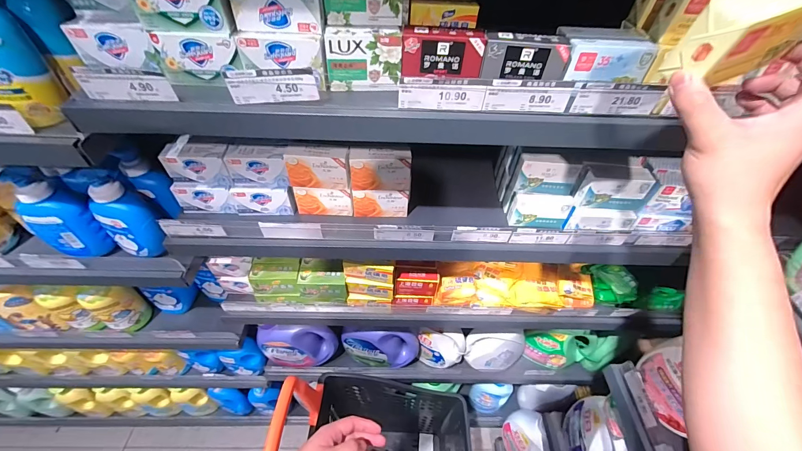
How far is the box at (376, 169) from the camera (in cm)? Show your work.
Endpoints: (349, 169), (410, 169)
Physical span ~ 10.2 cm
Span in pixels = 410 - 349 = 61 px
Focal length ~ 340 px
Distance = focal length * physical span / span in pixels = 340 * 10.2 / 61 = 56.9 cm
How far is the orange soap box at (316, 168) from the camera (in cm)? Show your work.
Endpoints: (285, 167), (347, 167)
Physical span ~ 10.3 cm
Span in pixels = 347 - 285 = 62 px
Distance = focal length * physical span / span in pixels = 340 * 10.3 / 62 = 56.5 cm
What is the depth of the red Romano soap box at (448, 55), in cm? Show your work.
Endpoints: (401, 51), (484, 53)
Physical span ~ 10.1 cm
Span in pixels = sqrt((484 - 401)**2 + (53 - 51)**2) = 83 px
Distance = focal length * physical span / span in pixels = 340 * 10.1 / 83 = 41.4 cm
